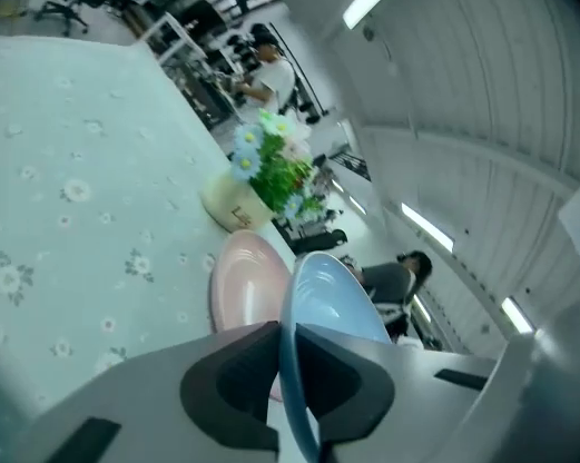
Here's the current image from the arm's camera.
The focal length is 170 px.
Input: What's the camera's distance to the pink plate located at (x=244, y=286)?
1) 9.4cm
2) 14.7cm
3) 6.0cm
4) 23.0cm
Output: 4) 23.0cm
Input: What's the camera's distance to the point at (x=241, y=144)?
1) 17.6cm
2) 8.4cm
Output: 1) 17.6cm
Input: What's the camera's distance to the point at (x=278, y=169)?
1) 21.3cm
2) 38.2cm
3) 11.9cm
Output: 1) 21.3cm
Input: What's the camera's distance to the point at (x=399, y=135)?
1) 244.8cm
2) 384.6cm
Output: 1) 244.8cm
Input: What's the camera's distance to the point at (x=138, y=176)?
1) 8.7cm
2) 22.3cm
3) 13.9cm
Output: 3) 13.9cm
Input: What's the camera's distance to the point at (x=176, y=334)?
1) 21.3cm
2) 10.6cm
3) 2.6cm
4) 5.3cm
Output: 2) 10.6cm
